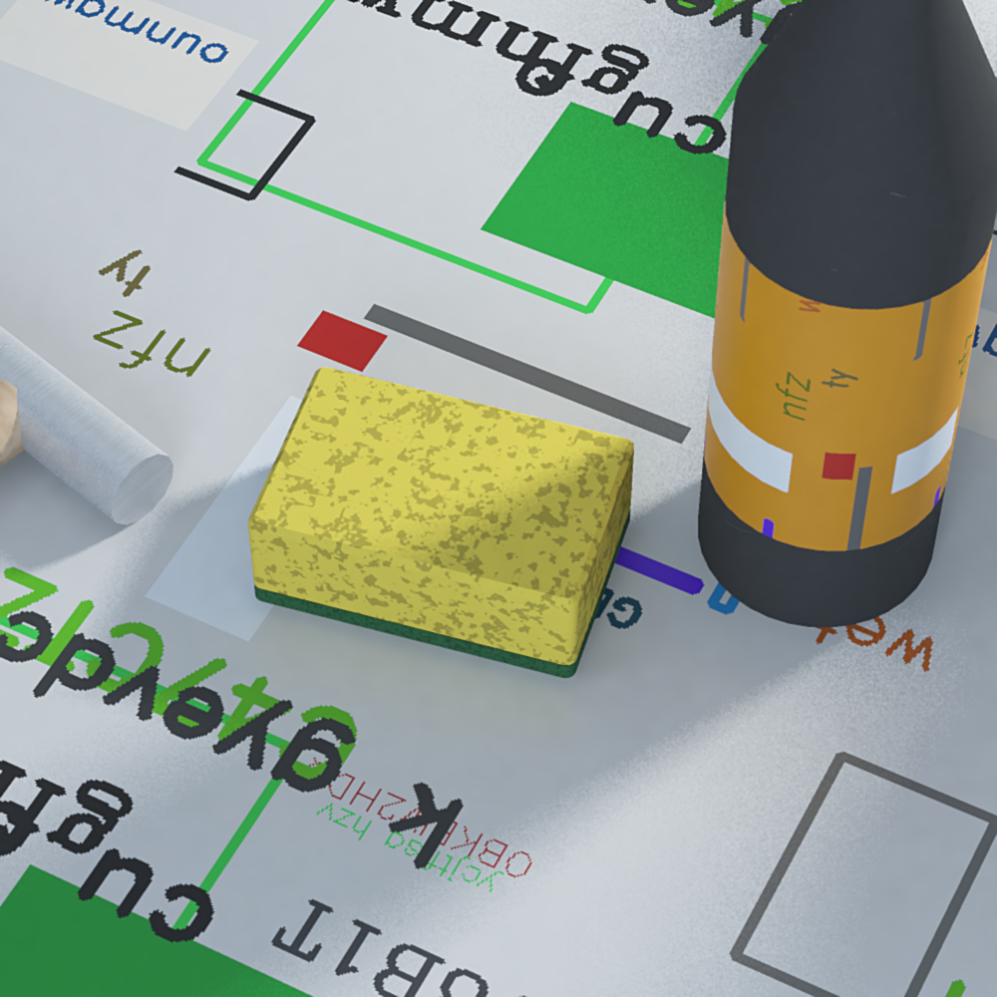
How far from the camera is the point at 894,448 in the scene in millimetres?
901

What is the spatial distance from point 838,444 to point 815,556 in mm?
55

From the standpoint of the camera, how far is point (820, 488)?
0.912m

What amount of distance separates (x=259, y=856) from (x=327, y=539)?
9.8 cm

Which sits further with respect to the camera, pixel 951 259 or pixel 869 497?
pixel 869 497

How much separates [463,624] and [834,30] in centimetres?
23.8

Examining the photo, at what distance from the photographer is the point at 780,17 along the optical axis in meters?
1.138

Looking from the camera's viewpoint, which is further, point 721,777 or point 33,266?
point 33,266

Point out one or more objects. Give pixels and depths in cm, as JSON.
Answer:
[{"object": "sponge", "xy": [443, 520], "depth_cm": 94.3}]

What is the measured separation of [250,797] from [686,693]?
13.8cm

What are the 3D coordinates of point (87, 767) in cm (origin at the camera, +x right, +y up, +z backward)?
(-12.5, -8.1, -93.5)

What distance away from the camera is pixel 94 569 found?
0.981m

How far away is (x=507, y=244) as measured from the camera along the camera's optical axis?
1.067m

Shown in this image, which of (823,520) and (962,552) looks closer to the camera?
(823,520)

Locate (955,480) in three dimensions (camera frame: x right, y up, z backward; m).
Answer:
(0.149, 0.006, -1.004)

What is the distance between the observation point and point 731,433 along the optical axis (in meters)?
0.920

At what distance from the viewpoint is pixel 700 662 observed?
0.959 m

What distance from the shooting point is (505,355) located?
1036mm
